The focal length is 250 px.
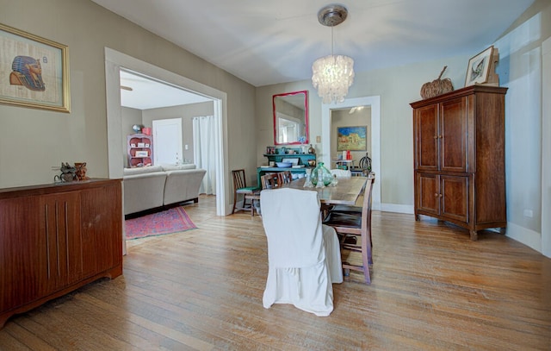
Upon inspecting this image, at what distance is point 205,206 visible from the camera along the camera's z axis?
5.40m

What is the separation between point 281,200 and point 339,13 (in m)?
2.20

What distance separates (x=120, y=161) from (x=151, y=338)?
6.32 feet

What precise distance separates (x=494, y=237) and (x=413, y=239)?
3.31ft

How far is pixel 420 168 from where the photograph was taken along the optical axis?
3.78 metres

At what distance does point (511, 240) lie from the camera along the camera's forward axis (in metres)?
3.00

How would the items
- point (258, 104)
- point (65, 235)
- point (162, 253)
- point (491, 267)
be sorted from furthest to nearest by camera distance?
point (258, 104)
point (162, 253)
point (491, 267)
point (65, 235)

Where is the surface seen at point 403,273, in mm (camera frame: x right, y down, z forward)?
(1126, 864, 2219)

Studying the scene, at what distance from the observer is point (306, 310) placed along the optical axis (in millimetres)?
1710

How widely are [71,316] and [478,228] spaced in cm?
405

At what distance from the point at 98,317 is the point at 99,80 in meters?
2.14

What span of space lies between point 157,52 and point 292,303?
3.22 metres

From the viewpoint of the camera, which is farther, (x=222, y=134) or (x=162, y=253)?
(x=222, y=134)

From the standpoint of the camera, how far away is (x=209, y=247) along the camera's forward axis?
2979mm

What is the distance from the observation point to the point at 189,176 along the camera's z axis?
5.22 metres

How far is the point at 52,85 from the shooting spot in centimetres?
214

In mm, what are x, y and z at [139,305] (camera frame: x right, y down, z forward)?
(-976, 935, 1812)

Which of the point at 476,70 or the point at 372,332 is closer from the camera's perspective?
the point at 372,332

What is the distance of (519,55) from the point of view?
294 cm

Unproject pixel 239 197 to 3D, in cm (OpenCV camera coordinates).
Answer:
(-72, 45, 511)

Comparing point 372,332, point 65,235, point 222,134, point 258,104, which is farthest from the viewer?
point 258,104

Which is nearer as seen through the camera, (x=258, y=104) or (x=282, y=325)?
(x=282, y=325)

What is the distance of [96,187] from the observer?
2053 millimetres
